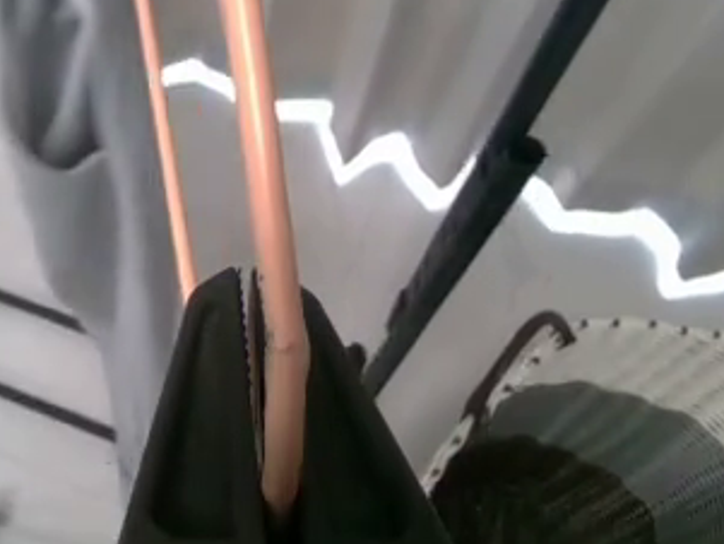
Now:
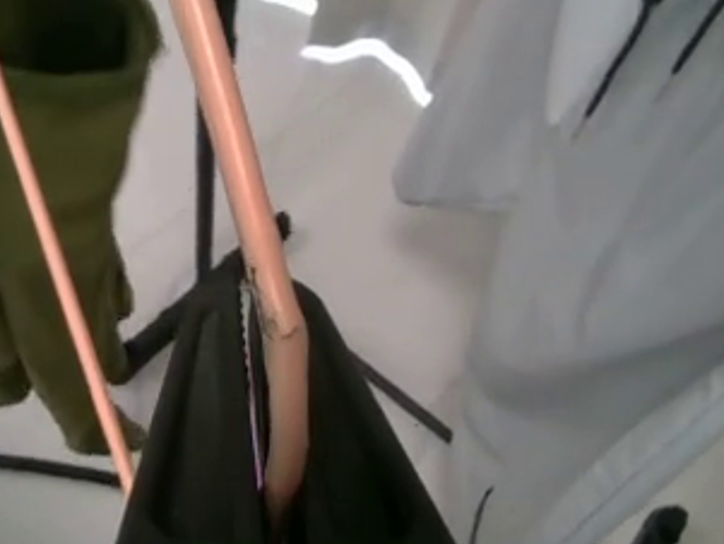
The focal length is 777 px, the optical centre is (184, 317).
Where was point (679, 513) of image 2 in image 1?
[356, 350]
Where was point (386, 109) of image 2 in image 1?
hidden
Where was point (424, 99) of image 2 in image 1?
hidden
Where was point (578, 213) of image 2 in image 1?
hidden
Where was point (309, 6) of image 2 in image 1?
out of view
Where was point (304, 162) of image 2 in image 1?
out of view
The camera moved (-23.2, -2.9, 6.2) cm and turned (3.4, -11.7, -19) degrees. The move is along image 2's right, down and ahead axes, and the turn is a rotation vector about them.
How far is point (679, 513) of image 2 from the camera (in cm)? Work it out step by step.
Same point in image 1: (356, 350)
Lens distortion: too large to triangulate
Depth ≈ 107.3 cm
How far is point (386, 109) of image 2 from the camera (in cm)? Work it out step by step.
Same point in image 1: hidden, so can't triangulate
Depth ≈ 146.4 cm
